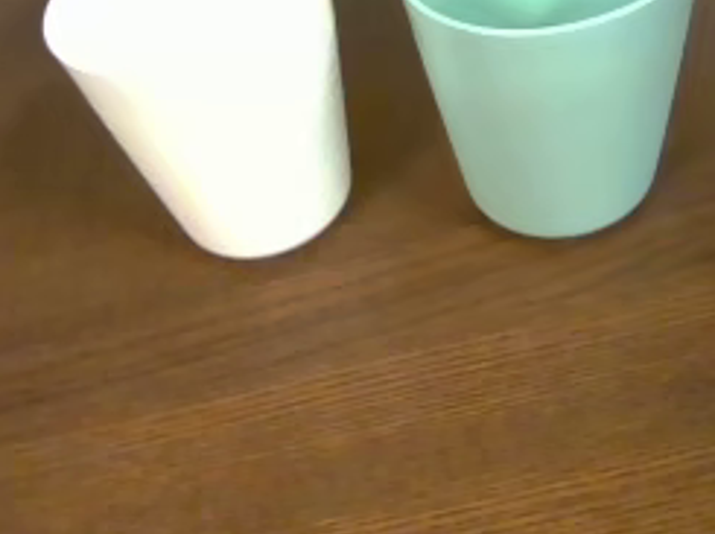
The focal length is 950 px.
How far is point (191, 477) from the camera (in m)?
0.26
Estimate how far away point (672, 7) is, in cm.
21.9
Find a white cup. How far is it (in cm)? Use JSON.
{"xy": [191, 21], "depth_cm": 28.1}
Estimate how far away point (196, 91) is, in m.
0.24
